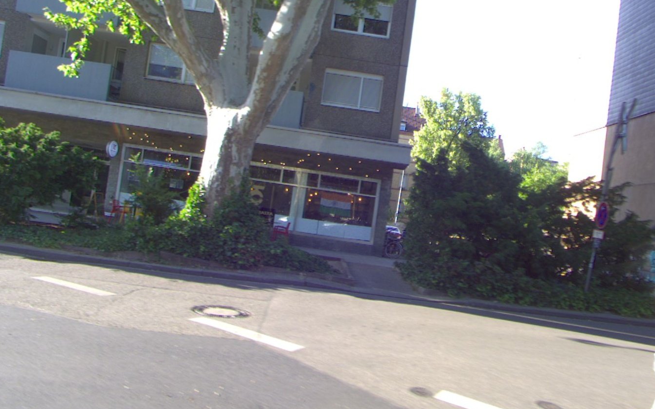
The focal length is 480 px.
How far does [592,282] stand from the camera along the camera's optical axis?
1058cm

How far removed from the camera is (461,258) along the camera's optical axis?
446 inches

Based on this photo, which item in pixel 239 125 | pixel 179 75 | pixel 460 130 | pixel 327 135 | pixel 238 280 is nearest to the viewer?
pixel 238 280

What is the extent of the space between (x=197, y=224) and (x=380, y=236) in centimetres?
914

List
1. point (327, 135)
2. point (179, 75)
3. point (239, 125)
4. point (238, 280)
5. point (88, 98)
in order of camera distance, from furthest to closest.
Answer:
point (179, 75)
point (88, 98)
point (327, 135)
point (239, 125)
point (238, 280)

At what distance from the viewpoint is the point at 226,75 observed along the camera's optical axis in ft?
35.9

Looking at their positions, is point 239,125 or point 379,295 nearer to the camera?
point 379,295

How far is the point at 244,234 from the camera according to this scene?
10317 millimetres

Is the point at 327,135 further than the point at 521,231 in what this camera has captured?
Yes

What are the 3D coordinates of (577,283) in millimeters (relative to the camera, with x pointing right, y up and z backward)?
(6122, -1869, -11340)

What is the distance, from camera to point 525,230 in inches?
429

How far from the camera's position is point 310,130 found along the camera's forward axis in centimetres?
1833

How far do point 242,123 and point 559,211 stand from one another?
9.29 meters

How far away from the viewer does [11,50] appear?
19407 millimetres

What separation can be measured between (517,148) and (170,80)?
64988 millimetres

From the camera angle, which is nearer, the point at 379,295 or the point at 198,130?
the point at 379,295

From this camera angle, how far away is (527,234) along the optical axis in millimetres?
10669

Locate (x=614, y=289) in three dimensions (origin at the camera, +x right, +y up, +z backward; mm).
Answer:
(7103, -2015, -11391)

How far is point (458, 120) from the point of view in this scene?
6124 centimetres

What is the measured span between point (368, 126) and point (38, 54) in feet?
44.0

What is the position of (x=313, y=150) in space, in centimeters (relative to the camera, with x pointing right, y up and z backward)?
(-46, 181, -1688)

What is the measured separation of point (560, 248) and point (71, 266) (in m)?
10.2

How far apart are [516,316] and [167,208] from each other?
923 cm
